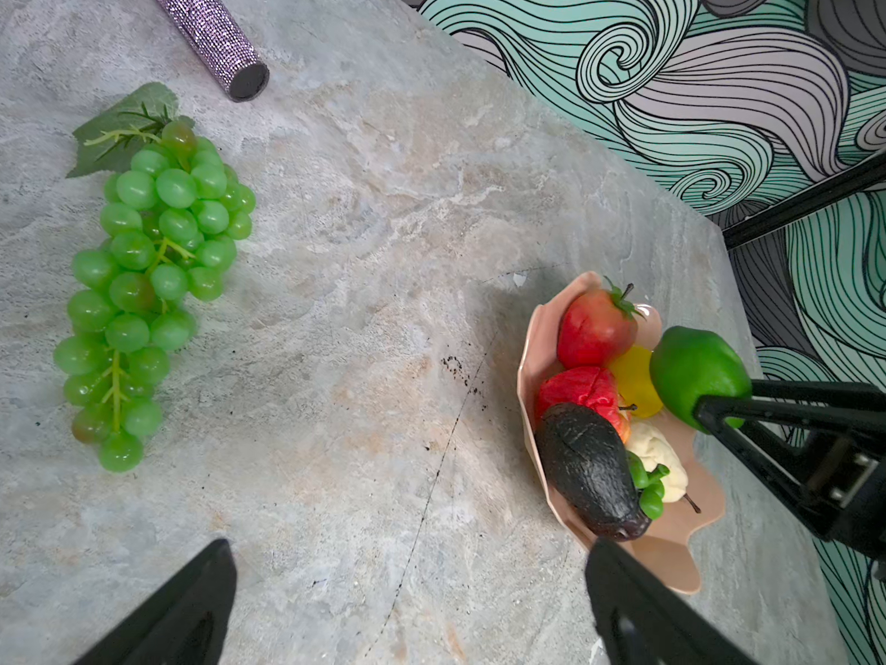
[INFO] the sparkly tube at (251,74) forward distance from tips along the gripper's axis: 28.1 cm
[INFO] lateral move to align with the avocado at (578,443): right by 11.6 cm
[INFO] the sparkly tube side relative to gripper (left/right): left
[INFO] the yellow fruit ahead of fingertips along the tool axis: 23.2 cm
[INFO] Vertical fingertip aim correction toward the sparkly tube (wrist cam): up
